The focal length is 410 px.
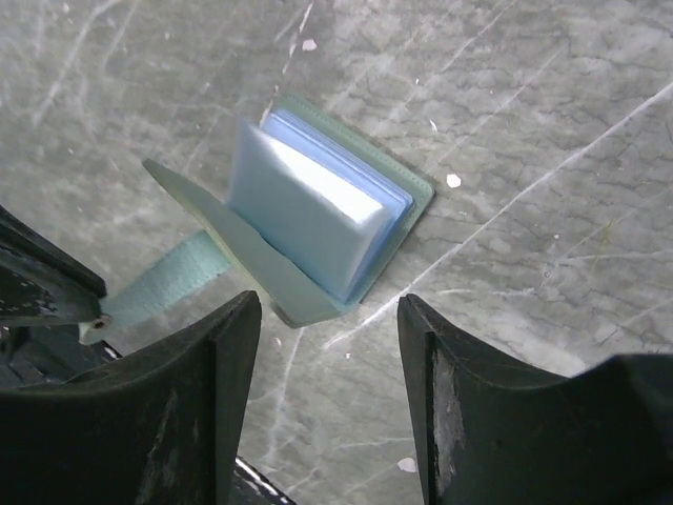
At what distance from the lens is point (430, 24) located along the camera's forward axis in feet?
0.679

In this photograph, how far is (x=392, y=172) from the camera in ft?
0.725

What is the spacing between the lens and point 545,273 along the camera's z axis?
0.648 feet

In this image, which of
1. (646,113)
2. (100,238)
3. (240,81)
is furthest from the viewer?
(100,238)

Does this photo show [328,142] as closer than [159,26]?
Yes

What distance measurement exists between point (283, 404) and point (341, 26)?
225mm

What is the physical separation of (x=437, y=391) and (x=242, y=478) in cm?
24.4

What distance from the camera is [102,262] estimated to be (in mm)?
311

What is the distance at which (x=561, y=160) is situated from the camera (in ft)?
0.626

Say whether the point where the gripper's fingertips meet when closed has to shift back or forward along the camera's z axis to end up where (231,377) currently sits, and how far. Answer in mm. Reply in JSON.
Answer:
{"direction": "back", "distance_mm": 36}

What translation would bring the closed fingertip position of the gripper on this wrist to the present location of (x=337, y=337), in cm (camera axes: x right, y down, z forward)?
(-0.1, 3.4, 9.3)

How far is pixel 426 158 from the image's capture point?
0.701ft

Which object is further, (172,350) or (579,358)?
(579,358)

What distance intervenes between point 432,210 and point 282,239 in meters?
0.088

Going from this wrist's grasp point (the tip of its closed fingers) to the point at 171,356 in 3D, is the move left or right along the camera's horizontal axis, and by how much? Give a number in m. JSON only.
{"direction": "left", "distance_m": 0.035}

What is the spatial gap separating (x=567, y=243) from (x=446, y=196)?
0.061 metres

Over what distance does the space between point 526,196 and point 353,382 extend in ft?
0.454

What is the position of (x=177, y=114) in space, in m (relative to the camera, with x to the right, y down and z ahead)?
(-0.110, -0.089, 0.271)

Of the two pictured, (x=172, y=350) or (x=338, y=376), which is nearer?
(x=172, y=350)

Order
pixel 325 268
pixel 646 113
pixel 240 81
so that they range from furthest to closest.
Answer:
pixel 240 81 > pixel 325 268 > pixel 646 113

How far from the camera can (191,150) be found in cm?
26.9

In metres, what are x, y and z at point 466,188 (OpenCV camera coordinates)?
(0.061, -0.030, 0.208)

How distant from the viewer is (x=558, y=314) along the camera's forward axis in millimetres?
197

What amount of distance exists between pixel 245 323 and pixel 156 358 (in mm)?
42

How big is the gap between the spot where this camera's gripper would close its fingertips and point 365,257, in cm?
7.3

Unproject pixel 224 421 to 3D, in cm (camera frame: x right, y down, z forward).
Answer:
(-3.1, 4.4, 10.6)

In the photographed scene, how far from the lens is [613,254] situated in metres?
0.186
